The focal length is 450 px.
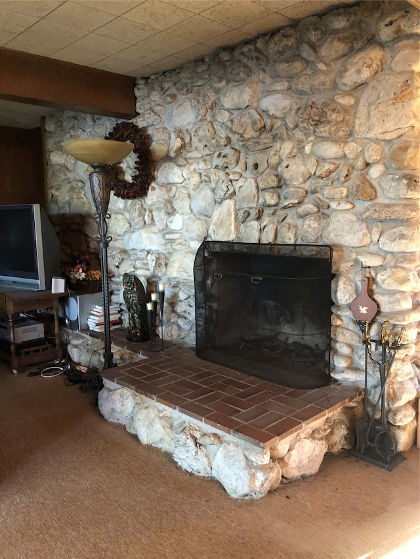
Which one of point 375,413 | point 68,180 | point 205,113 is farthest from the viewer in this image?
point 68,180

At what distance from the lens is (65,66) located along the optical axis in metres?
2.96

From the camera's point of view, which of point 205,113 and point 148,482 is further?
point 205,113

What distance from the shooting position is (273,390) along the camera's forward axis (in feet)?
7.92

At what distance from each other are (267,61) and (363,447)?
2170mm

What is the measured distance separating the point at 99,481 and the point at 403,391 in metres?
1.58

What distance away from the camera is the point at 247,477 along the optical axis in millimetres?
1958

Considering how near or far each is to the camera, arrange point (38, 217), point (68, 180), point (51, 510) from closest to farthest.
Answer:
point (51, 510), point (38, 217), point (68, 180)

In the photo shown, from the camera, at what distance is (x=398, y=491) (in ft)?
6.62

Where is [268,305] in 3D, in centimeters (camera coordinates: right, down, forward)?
(35, 16, 266)

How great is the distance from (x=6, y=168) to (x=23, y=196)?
313 millimetres

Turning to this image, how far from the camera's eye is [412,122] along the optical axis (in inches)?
82.0

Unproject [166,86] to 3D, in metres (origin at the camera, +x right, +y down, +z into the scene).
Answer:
(-0.31, -1.36, 3.13)

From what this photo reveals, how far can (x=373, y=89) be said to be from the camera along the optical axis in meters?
2.17

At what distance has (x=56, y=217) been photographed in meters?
4.38

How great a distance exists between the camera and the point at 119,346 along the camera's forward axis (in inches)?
127

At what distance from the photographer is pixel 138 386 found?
8.31ft

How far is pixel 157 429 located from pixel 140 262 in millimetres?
1488

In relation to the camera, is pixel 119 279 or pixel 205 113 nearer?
pixel 205 113

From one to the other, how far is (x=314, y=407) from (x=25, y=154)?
3.90 metres

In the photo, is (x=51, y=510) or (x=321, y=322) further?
(x=321, y=322)

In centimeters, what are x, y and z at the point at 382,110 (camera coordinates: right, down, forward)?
(83, -82, 215)

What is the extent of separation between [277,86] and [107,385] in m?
2.04
